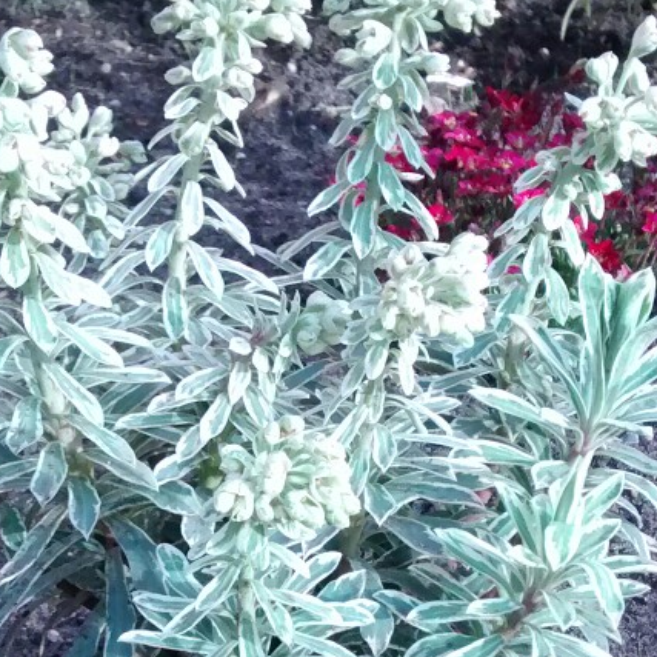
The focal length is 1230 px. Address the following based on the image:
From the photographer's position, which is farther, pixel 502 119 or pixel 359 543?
pixel 502 119

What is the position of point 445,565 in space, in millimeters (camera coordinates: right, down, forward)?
(215, 435, 2242)

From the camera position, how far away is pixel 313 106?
170 inches

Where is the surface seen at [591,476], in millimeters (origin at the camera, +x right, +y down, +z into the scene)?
(431, 242, 2015)

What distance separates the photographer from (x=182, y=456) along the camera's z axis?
5.52 feet

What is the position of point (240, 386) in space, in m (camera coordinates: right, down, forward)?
(-0.12, 0.08, 1.66)

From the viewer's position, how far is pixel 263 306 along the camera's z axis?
6.68 feet

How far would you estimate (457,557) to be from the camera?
178 cm

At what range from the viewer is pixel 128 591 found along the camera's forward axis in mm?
1849

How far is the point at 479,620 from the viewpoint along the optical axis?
1864 millimetres

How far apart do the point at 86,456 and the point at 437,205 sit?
4.96 feet

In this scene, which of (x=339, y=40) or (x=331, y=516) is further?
(x=339, y=40)

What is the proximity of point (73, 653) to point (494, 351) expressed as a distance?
2.81 ft

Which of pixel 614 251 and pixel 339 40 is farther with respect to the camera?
pixel 339 40

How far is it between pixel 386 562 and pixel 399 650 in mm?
148

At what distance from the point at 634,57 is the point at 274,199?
2212 mm

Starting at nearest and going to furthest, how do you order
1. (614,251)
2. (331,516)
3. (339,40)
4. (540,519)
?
(331,516) → (540,519) → (614,251) → (339,40)

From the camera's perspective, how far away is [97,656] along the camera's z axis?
1.94 meters

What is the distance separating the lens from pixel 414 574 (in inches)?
76.2

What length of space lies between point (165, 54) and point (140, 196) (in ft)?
2.84

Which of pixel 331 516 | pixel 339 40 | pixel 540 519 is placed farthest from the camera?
pixel 339 40

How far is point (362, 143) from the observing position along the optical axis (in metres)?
1.88

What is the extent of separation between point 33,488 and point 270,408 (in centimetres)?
34
